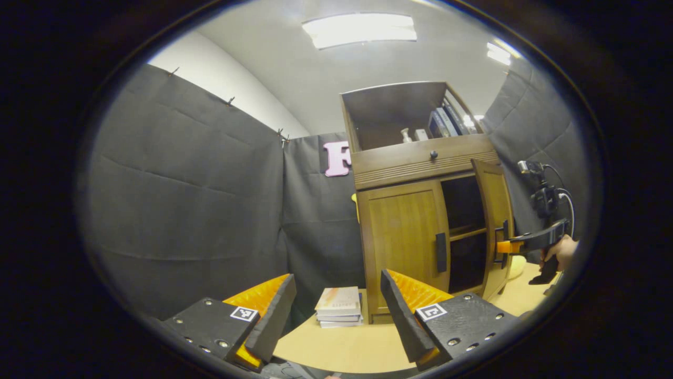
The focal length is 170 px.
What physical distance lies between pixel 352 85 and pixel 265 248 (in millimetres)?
2538

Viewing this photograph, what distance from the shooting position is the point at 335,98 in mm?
2282

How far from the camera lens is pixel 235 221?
81.7 cm

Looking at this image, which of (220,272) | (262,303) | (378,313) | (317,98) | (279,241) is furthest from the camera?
(317,98)

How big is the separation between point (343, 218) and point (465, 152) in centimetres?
91.7

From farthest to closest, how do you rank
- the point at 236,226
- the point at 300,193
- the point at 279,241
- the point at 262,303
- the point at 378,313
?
1. the point at 300,193
2. the point at 279,241
3. the point at 236,226
4. the point at 378,313
5. the point at 262,303

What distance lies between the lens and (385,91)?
29.90 inches

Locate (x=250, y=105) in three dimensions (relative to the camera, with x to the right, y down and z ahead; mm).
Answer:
(-922, -1080, 1421)

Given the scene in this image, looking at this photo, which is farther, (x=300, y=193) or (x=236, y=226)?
(x=300, y=193)

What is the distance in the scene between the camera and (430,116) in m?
0.767

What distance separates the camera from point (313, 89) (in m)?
2.103

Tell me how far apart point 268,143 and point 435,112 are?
51.07 inches

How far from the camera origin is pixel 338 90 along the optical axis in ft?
6.932

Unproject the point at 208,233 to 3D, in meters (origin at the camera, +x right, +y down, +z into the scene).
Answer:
(-0.631, 0.230, 0.642)

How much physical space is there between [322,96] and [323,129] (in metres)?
0.913

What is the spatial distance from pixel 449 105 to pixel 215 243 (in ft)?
4.927

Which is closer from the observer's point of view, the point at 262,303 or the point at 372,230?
the point at 262,303

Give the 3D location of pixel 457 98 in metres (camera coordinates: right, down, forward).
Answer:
(0.631, -0.553, 0.554)

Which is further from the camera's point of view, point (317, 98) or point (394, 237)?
point (317, 98)

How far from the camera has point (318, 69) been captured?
5.602 ft

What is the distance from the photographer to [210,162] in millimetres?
754

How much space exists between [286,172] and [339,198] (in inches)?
20.33

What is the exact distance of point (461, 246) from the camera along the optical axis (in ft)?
2.295
